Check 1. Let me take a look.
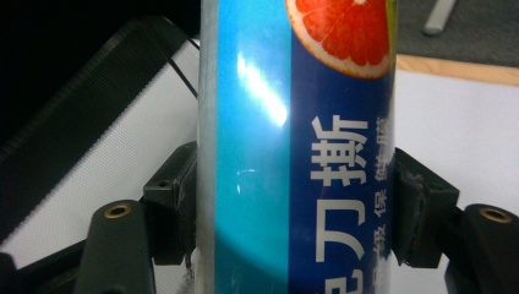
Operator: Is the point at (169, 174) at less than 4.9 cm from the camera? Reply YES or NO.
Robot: NO
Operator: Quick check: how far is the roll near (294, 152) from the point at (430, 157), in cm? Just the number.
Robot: 27.6
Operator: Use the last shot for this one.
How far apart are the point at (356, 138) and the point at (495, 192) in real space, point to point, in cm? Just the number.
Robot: 26.7
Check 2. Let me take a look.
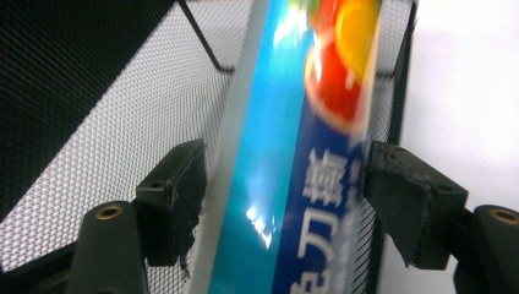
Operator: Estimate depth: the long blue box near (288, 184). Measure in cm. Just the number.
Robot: 6.8
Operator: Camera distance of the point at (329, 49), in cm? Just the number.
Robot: 7.4
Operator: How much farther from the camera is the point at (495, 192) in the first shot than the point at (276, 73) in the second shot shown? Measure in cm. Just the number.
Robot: 16.7
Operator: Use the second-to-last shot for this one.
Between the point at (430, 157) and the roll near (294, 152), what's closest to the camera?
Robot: roll near (294, 152)
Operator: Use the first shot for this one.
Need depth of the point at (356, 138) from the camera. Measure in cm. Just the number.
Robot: 6.1
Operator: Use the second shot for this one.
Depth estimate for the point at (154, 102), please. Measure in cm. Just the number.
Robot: 28.4
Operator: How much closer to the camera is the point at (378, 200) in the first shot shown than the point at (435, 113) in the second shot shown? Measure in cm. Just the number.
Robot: 12.8
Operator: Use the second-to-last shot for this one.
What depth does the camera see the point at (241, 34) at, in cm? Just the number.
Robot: 6.0
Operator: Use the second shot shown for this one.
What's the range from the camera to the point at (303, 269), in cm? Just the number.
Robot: 6.5
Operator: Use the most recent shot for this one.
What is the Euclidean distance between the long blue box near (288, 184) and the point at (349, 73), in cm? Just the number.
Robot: 3.6
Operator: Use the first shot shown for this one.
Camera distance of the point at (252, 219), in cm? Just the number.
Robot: 6.0
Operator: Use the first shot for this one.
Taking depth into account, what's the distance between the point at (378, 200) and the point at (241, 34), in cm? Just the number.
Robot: 5.2
